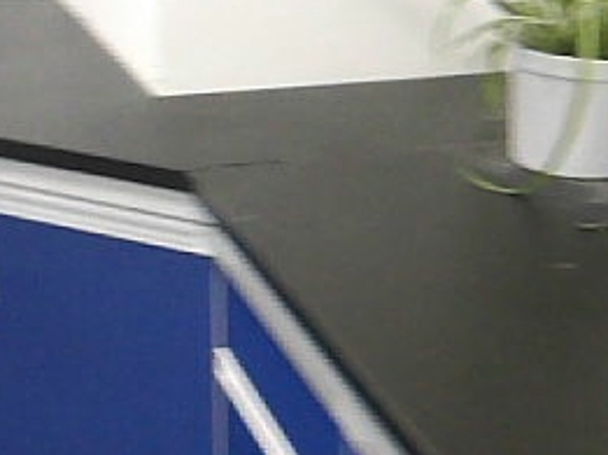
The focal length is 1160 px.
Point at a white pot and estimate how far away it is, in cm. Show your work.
Pixel: (574, 110)
Edge pixels: (566, 177), (582, 59)
Span in pixels = √((582 − 566)² + (177 − 59)²) = 119 px
Physical span ≈ 12.3 cm
Distance = focal length × physical span / span in pixels = 1160 × 12.3 / 119 = 119.9 cm
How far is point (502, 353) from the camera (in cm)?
86.3
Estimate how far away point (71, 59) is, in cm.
159.1
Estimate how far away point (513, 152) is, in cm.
126.9
